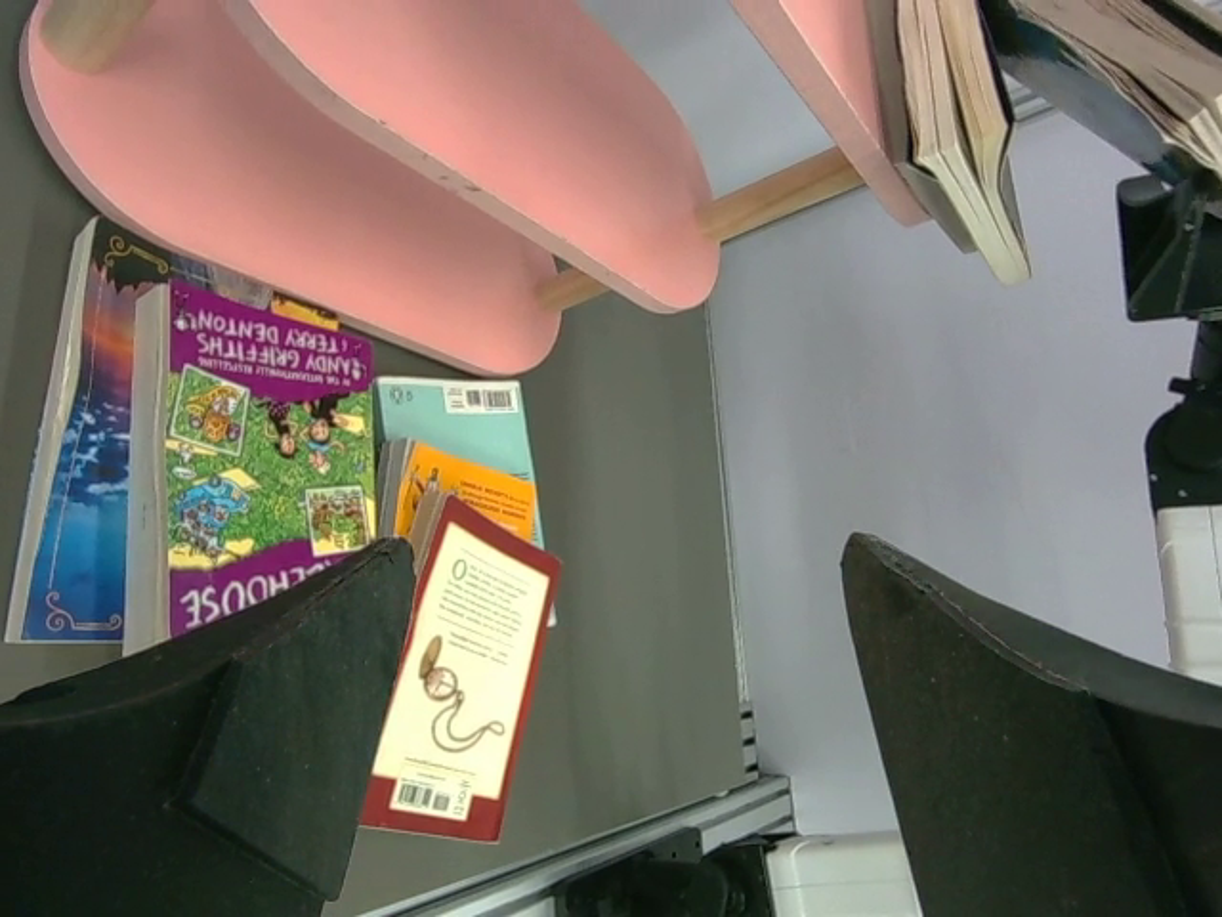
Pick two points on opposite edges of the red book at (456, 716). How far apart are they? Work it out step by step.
Real size ≈ 19.4 cm
Endpoints: (429, 833), (500, 528)
Apparent size = sqrt((500 - 429)^2 + (833 - 528)^2) = 313 px
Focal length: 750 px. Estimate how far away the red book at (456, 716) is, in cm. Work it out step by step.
Depth = focal length * real size / apparent size = 750 * 19.4 / 313 = 46.5 cm
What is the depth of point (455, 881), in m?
0.504
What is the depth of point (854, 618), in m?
0.142
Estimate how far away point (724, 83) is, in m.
0.805
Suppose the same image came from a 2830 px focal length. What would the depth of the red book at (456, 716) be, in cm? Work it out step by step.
Depth = focal length * real size / apparent size = 2830 * 19.4 / 313 = 175.4 cm
